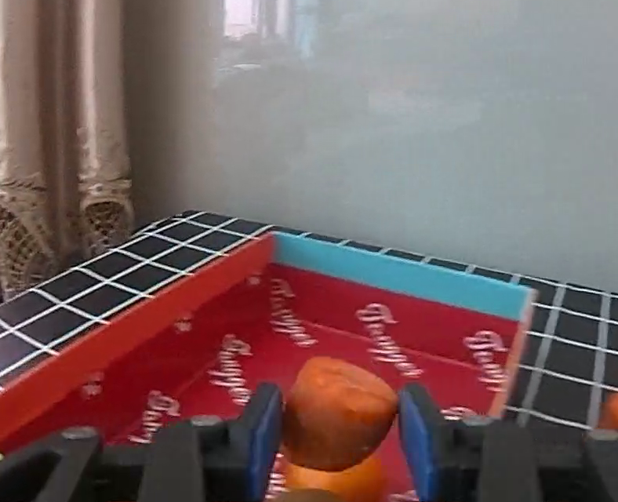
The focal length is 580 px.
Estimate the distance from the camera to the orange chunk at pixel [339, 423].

The camera is 0.126 m from the orange chunk at pixel [339, 423].

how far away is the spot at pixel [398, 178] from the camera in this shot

Its depth is about 0.535 m.

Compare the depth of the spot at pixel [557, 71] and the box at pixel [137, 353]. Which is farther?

the spot at pixel [557, 71]

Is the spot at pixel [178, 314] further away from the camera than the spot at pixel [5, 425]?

yep

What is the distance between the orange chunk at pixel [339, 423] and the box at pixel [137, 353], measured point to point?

My estimate is 0.169 m.

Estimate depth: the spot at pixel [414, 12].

0.480 m from the camera.

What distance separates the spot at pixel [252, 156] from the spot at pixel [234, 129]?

I'd say 0.035 m.

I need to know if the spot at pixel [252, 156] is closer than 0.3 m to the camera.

nope

